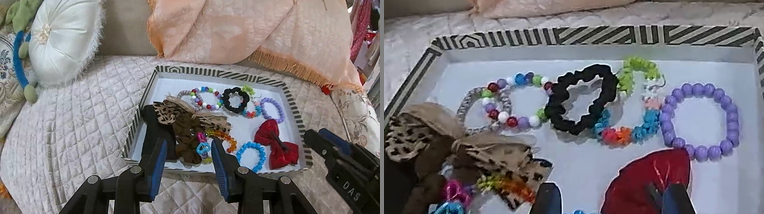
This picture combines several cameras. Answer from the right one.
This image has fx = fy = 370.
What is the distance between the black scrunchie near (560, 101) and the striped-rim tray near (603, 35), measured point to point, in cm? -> about 7.4 cm
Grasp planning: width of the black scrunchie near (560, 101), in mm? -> about 63 mm
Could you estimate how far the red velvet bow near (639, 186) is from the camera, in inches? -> about 9.2 in
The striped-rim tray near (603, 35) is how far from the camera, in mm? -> about 329 mm
